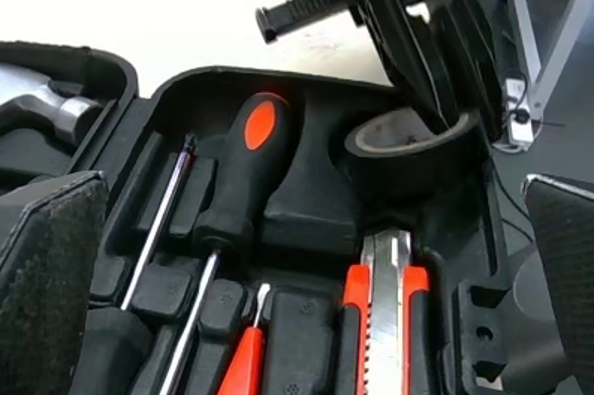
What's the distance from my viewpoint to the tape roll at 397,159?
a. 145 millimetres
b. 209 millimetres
b

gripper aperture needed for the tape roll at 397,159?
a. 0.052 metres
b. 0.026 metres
a

